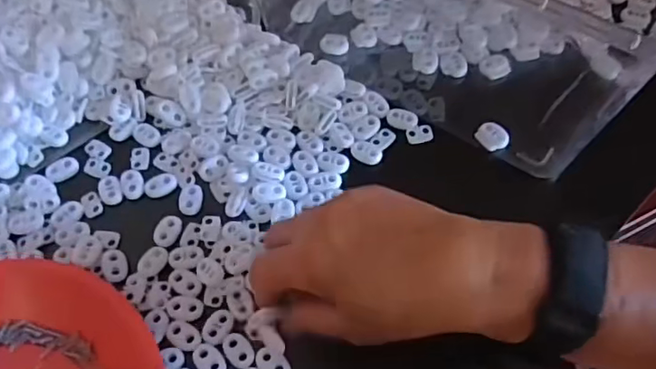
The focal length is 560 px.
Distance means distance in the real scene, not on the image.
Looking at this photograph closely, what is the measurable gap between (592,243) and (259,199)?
0.204m

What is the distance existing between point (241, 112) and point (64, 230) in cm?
14.6

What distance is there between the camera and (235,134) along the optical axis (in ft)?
1.337

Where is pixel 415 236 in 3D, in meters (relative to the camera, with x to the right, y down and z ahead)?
(0.042, 0.025, 0.270)

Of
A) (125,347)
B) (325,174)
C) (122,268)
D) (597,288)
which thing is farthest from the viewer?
(325,174)

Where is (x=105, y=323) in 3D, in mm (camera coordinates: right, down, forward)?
(-131, 82, 319)

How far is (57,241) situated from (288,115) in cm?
18.0

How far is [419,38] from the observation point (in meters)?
0.450

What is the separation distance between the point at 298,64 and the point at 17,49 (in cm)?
20.1

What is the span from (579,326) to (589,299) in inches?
0.52

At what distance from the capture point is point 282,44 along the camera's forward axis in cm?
43.5

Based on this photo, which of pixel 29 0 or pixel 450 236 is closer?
pixel 450 236

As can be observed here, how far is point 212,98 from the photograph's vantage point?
41.4cm

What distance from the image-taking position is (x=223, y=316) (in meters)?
0.336

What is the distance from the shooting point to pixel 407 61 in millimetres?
437

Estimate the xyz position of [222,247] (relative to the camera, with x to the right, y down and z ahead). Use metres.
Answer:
(-0.069, 0.041, 0.361)

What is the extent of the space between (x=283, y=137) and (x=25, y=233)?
0.186m

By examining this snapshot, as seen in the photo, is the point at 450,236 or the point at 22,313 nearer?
the point at 450,236

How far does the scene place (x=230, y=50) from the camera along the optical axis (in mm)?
422

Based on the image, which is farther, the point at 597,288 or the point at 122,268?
the point at 122,268

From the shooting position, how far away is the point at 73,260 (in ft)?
1.151

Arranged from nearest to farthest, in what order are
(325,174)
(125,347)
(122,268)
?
1. (125,347)
2. (122,268)
3. (325,174)

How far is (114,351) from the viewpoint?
1.038 ft
